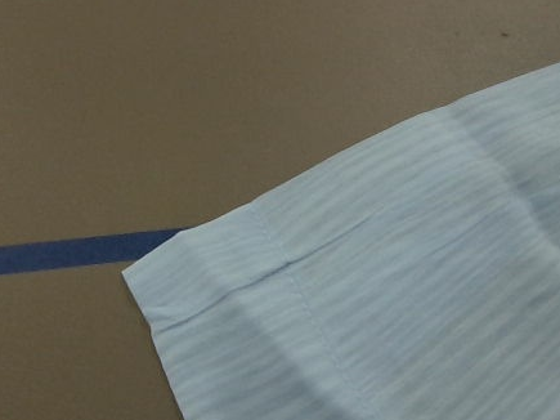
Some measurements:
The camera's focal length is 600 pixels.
How far off is the spot at pixel x=48, y=392 from whoever took this picture? Use a full sentence.
=> The z-distance from the camera to the spot at pixel x=48, y=392 is 7 in.
Work out how far the spot at pixel x=403, y=352 is from the camera's viewpoint. Use a full sentence.
=> The spot at pixel x=403, y=352 has a depth from the camera of 7 in.
Distance, the spot at pixel x=231, y=143 to the spot at pixel x=420, y=157? Use a full sentence.
=> Between the spot at pixel x=231, y=143 and the spot at pixel x=420, y=157, the distance is 3 in.
Compare the depth of the spot at pixel x=420, y=157 and the spot at pixel x=394, y=327. Which is farther? Use a full sentence.
=> Of the spot at pixel x=420, y=157 and the spot at pixel x=394, y=327, the one with the larger depth is the spot at pixel x=420, y=157.
Compute the depth of the spot at pixel x=269, y=171 in camera coordinates. Use a full sentence.
=> The range from the camera to the spot at pixel x=269, y=171 is 8 in.
Checking: how far is the spot at pixel x=231, y=143 from my camera right now? Use a full sentence.
=> The spot at pixel x=231, y=143 has a depth from the camera of 9 in.
the depth at the spot at pixel x=130, y=222? Use a full sentence.
=> The photo places the spot at pixel x=130, y=222 at a depth of 8 in.
